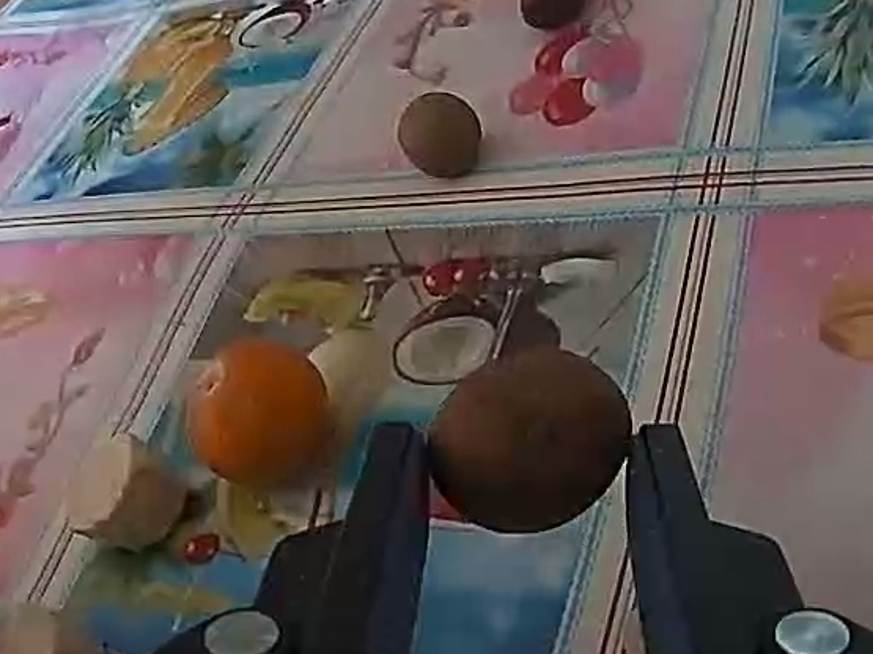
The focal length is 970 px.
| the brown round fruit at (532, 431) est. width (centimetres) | 2.5 |
